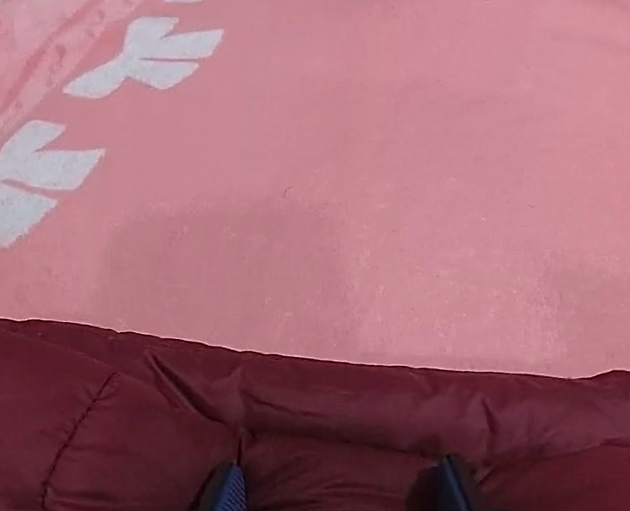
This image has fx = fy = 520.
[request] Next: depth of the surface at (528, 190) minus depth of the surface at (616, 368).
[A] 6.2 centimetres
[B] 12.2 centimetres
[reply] [A] 6.2 centimetres
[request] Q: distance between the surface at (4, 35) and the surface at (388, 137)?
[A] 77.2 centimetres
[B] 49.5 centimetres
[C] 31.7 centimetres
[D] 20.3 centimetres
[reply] [C] 31.7 centimetres
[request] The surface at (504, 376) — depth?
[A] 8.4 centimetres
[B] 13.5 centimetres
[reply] [B] 13.5 centimetres
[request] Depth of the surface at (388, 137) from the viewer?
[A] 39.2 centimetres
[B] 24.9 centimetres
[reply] [B] 24.9 centimetres
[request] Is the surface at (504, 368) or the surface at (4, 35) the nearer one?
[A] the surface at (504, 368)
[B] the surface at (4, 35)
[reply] [A] the surface at (504, 368)
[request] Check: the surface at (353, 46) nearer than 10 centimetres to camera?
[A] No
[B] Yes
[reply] [A] No
